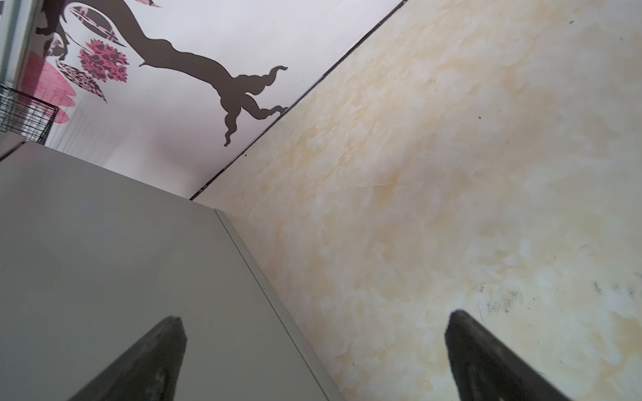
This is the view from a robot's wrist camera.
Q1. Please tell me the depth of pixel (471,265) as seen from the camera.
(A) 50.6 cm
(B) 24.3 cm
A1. B

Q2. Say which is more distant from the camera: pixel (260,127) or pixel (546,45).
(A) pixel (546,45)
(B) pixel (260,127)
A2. B

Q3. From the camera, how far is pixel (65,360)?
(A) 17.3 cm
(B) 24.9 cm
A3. A

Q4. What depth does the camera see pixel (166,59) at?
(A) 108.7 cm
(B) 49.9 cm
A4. B

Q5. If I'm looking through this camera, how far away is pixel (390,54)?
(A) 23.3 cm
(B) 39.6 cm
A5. B

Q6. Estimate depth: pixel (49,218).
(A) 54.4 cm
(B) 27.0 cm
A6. B

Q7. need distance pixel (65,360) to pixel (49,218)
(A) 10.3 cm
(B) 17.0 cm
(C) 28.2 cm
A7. B

